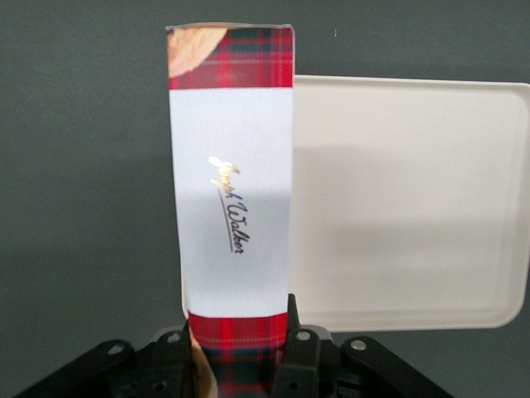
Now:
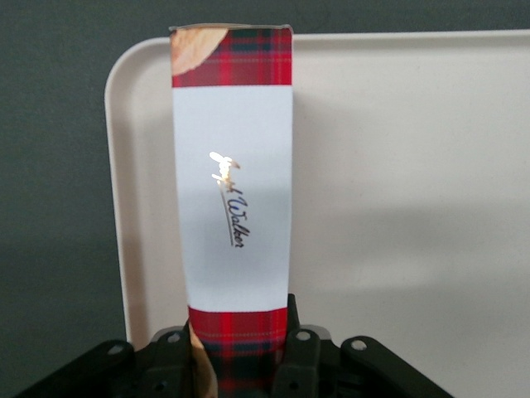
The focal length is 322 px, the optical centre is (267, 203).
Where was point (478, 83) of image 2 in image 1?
[388, 106]
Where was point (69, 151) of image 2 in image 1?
[149, 135]
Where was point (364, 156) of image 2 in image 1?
[322, 145]
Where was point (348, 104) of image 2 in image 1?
[314, 114]
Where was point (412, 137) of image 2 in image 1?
[350, 135]
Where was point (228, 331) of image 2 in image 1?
moved
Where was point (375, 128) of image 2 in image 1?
[329, 130]
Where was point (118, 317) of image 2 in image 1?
[172, 237]
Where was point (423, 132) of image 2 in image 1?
[357, 133]
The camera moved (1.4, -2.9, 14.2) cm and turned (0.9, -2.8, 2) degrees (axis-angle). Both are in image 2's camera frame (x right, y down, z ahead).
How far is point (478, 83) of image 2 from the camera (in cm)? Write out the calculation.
Same point in image 1: (388, 106)
Lens distortion: small
Corrected for the turn = (388, 106) rotated by (-0.9, 2.8, -2) degrees = (402, 105)
Parallax in x = 402 - 478 = -76 px
Pixels from centre = 402 - 267 = 135 px
Depth = (focal length · move right - pixels from centre · move ahead) / parallax = (322 · 1.4 - 135 · 14.2) / (-76) = (450.8 - 1917) / (-76) = -1466.2 / (-76) = 19.3 cm
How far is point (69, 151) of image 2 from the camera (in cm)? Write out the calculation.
Same point in image 1: (149, 135)
Lens distortion: small
Corrected for the turn = (149, 135) rotated by (-0.9, 2.8, -2) degrees = (165, 145)
Parallax in x = 165 - 69 = 96 px
Pixels from centre = 165 - 267 = -102 px
Depth = (focal length · move right - pixels from centre · move ahead) / parallax = (322 · 1.4 - (-102) · 14.2) / 96 = (450.8 - (-1448.4)) / 96 = 1899.2 / 96 = 19.8 cm
